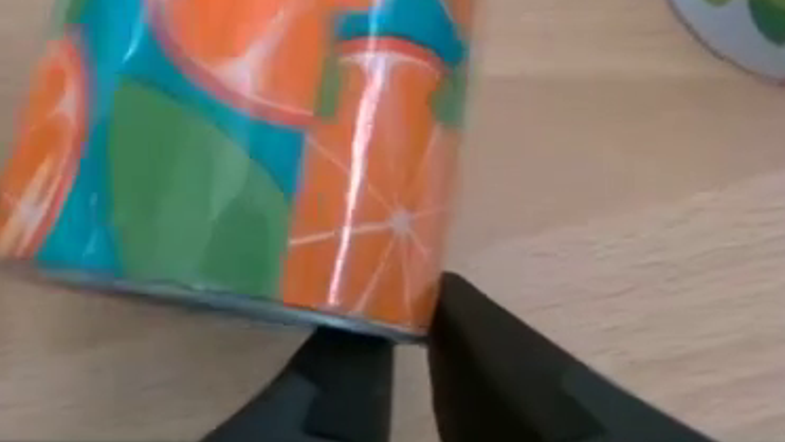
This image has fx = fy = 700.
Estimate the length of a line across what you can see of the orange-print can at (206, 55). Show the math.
Real size ~ 5.1 cm
Opposite edges: (53, 26), (465, 104)
Size in pixels = sqrt((465 - 53)**2 + (104 - 26)**2) = 419 px
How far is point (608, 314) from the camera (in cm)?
13.6
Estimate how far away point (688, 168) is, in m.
0.144
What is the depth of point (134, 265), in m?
0.071
